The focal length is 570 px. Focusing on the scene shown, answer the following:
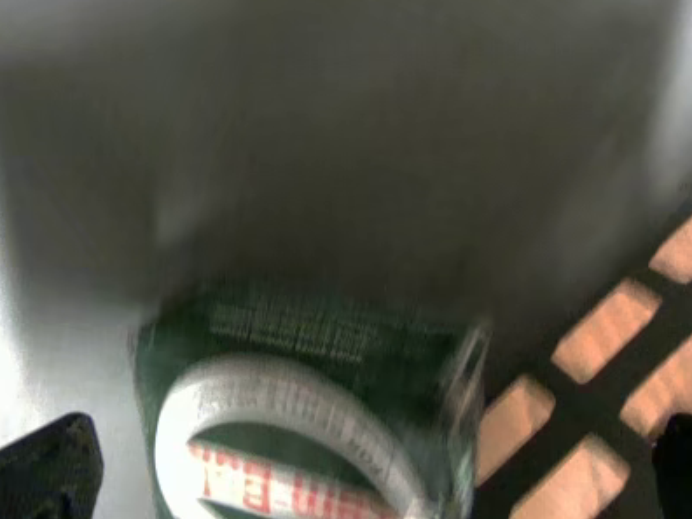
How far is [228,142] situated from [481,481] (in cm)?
9.6

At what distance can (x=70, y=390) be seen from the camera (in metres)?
0.122

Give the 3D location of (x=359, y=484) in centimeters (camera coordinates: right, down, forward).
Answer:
(0.2, 3.8, 9.7)

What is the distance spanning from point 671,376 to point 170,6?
12.8 centimetres

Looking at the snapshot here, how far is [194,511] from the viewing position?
4.18 inches

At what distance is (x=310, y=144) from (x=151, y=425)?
6.4cm

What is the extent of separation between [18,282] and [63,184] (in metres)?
0.021

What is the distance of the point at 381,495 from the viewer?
0.318 feet

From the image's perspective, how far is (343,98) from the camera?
0.394 ft

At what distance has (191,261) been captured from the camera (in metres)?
0.121

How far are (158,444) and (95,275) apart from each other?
3.5 centimetres

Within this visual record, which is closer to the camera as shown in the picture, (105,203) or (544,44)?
(105,203)

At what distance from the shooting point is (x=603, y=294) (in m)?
0.146

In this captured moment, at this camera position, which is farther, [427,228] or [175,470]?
[427,228]

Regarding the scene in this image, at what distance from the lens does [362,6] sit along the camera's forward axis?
114 millimetres

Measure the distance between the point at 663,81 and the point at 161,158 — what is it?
0.128m

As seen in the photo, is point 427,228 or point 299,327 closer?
point 299,327

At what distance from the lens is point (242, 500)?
0.333 ft

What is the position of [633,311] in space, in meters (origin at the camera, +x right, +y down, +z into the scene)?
(0.071, 0.013, 0.137)

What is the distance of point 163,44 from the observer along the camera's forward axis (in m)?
0.104

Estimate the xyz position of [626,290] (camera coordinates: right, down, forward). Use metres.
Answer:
(0.072, 0.008, 0.141)
